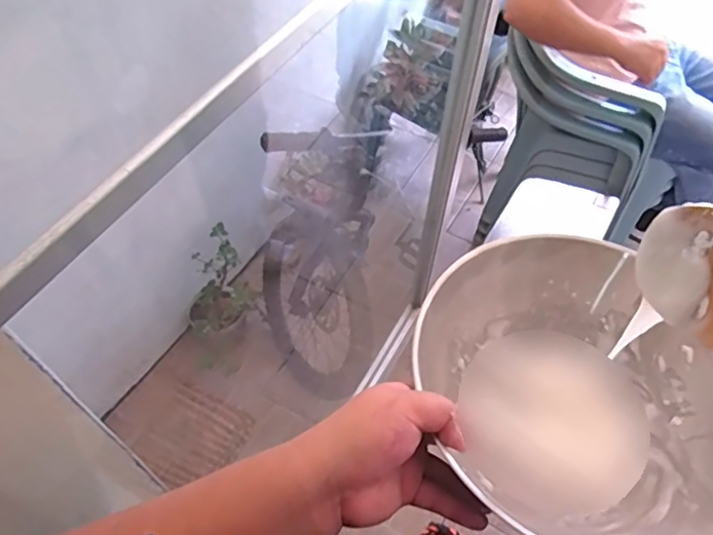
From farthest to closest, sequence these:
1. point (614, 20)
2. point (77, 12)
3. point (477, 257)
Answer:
point (614, 20), point (77, 12), point (477, 257)

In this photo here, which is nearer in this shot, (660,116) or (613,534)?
(613,534)

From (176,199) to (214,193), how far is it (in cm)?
11.5

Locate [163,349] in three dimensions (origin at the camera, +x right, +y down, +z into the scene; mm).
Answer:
(-535, 229, 1601)

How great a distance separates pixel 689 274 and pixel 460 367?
7.47 inches

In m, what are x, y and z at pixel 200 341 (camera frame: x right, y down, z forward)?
(-0.428, 0.204, 1.584)

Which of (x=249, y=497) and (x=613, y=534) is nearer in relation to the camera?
(x=249, y=497)

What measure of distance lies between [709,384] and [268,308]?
1369 millimetres

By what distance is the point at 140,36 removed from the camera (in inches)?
42.30

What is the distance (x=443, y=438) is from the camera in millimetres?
347

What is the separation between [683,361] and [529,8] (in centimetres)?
90.5

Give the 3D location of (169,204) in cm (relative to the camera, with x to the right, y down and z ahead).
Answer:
(-43.3, -14.5, 133.2)

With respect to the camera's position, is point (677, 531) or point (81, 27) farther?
point (81, 27)

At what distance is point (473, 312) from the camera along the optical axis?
470mm

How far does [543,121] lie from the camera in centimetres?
150.6

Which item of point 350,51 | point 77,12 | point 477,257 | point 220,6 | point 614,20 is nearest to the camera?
point 477,257

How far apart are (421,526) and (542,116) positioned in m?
1.07

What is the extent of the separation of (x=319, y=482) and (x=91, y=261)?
3.567 ft

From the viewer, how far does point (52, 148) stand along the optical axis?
1087 mm

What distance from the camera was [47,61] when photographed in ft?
3.16

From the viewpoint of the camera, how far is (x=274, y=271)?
171.2 centimetres

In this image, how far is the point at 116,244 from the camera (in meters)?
1.28

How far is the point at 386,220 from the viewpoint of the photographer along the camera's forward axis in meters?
2.04
